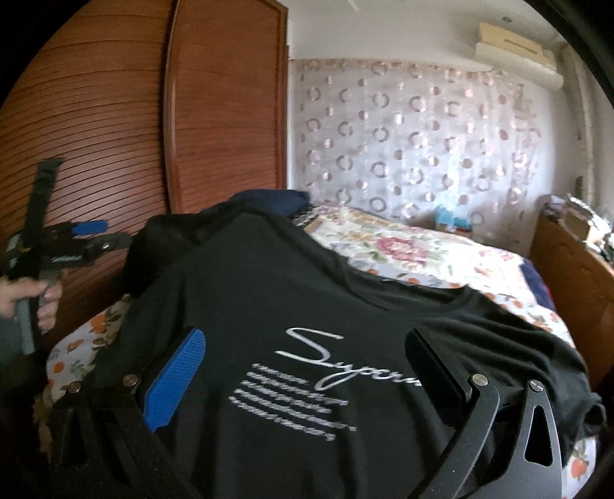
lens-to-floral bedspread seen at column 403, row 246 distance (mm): 1106
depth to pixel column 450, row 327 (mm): 261
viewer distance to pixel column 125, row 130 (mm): 507
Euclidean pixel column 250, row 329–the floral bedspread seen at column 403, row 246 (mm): 1015
